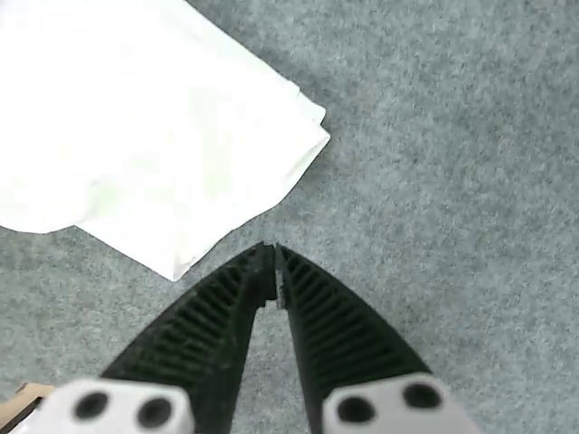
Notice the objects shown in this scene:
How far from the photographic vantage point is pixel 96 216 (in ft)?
0.801

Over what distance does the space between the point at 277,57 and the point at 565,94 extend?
0.175 m

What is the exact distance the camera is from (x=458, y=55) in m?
0.235

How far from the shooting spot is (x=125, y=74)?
22.2cm

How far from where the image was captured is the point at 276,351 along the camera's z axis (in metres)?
0.282

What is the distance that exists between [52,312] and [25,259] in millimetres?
38

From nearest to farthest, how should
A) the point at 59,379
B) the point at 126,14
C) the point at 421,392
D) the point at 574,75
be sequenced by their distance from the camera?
the point at 421,392, the point at 126,14, the point at 574,75, the point at 59,379

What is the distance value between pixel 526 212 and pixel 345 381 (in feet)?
0.772

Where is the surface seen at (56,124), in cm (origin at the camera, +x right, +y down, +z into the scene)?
(-12.6, -4.8, 22.7)

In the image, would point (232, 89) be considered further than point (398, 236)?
No

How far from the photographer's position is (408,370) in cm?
8.3

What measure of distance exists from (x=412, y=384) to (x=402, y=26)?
0.205 meters

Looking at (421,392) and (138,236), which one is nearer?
(421,392)

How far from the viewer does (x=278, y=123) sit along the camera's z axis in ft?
0.775

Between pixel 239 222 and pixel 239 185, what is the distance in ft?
0.077

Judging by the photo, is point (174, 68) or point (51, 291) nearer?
point (174, 68)

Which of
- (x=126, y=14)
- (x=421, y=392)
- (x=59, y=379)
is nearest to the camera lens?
(x=421, y=392)

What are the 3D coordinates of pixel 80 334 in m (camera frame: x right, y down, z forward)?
(-0.132, 0.080, 0.267)

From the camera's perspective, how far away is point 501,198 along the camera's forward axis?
0.857 feet

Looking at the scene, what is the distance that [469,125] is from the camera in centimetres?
24.7

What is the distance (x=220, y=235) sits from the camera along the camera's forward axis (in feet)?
0.833

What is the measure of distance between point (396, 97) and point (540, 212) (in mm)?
124

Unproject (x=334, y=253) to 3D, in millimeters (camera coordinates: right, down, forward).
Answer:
(32, 28, 264)
